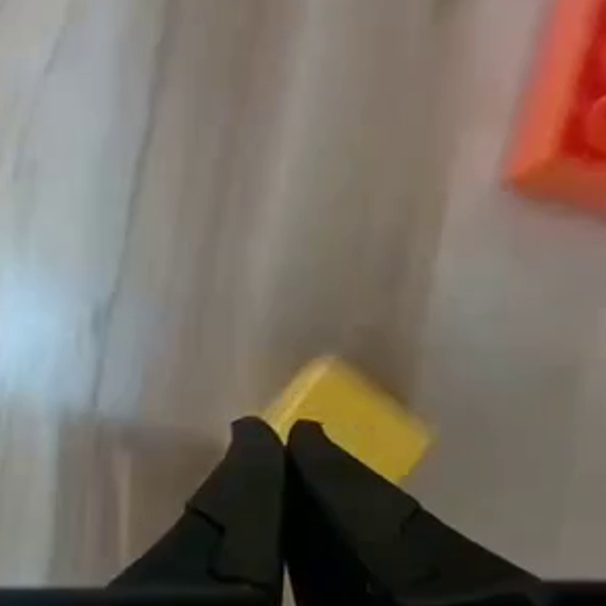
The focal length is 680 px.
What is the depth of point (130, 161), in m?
0.164
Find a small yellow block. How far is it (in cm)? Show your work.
Position in the image: (330, 396)
Opposite edges: (290, 384), (410, 470)
Size in pixels = sqrt((410 - 290)**2 + (470 - 384)**2) = 148 px
Physical size ~ 3.2 cm
Depth = focal length * physical size / size in pixels = 680 * 3.2 / 148 = 14.7 cm
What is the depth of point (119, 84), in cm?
16.5
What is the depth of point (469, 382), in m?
0.169
